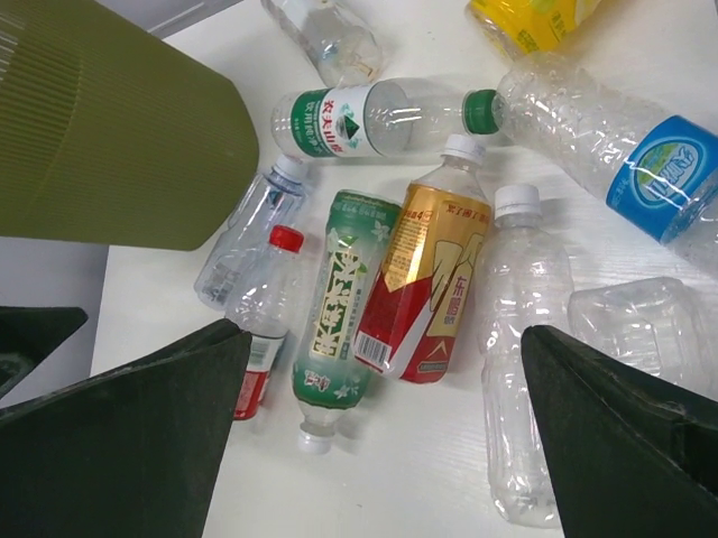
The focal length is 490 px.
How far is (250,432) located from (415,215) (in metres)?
0.322

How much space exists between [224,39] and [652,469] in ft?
2.329

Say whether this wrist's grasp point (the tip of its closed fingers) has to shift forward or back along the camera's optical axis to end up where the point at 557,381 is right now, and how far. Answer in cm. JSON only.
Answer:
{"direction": "back", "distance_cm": 3.3}

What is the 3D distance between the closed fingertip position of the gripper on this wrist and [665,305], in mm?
174

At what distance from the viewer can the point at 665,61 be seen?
30.0cm

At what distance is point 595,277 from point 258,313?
299mm

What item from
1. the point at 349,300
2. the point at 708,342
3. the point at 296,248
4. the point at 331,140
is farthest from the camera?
the point at 296,248

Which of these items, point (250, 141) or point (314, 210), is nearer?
point (314, 210)

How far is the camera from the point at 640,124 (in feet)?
0.838

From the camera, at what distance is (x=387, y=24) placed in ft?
1.535

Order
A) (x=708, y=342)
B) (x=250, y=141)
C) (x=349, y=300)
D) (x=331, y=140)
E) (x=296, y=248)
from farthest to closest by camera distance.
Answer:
1. (x=250, y=141)
2. (x=296, y=248)
3. (x=331, y=140)
4. (x=349, y=300)
5. (x=708, y=342)

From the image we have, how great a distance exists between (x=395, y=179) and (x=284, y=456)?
29.3cm

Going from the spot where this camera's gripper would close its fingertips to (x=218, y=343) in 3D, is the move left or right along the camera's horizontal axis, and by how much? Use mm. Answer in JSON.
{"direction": "left", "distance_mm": 43}

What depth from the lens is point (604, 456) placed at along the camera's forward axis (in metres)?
0.091

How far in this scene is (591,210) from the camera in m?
0.323

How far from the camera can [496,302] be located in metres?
0.305

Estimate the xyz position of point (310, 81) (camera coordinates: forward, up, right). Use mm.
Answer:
(531, 206, -53)

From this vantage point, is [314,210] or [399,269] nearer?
[399,269]

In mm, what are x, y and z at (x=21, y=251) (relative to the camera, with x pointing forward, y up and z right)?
(771, 27, -515)

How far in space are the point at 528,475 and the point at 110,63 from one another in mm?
475

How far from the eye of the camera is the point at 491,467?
29.4cm

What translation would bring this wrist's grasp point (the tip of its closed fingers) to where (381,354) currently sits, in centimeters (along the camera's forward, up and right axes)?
(19.2, -4.3, 0.9)

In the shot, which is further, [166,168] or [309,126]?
[166,168]

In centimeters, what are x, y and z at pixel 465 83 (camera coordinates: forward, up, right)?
(40.2, 15.7, 9.0)

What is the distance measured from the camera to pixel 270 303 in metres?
0.481

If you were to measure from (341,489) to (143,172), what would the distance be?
0.359m

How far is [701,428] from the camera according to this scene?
0.064m
